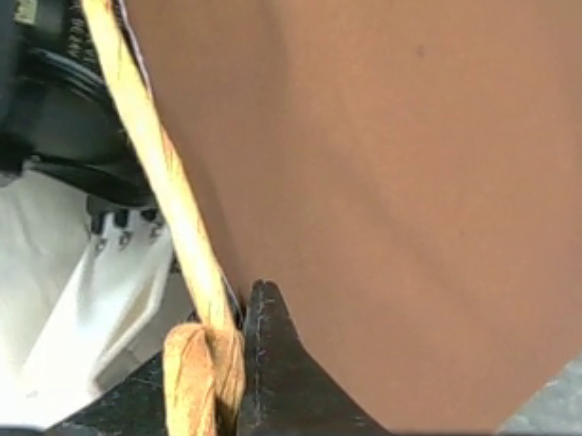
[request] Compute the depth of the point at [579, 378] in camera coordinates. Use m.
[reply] 0.434 meters.
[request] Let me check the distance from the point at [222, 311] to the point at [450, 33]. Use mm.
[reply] 105 millimeters.
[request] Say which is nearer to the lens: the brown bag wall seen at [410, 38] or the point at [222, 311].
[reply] The point at [222, 311].
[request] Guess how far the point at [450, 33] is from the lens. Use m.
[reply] 0.187 meters.
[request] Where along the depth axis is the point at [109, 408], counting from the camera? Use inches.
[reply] 3.3 inches.
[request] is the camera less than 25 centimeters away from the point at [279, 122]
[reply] Yep.
